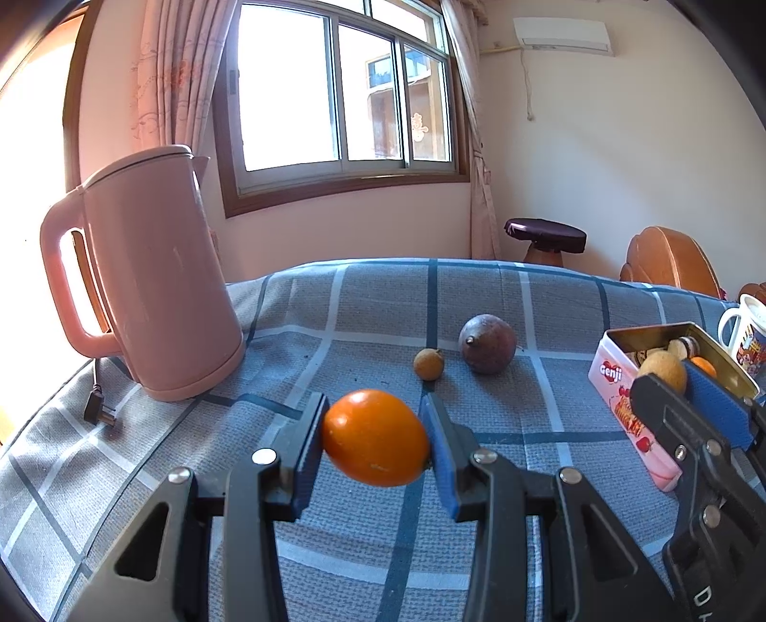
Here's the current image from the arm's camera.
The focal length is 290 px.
The small brown fruit located at (429, 361) from the pink kettle located at (158, 277), distance? Give it in centimeters. Roughly is fine.
~24 cm
what depth is the small brown fruit located at (429, 361) at
Give it in centimeters. Roughly is fine.
~24 cm
How far away does the purple fruit located at (488, 339) sit from the point where this was shot? Give it in centimeters. Roughly is fine.
~22 cm
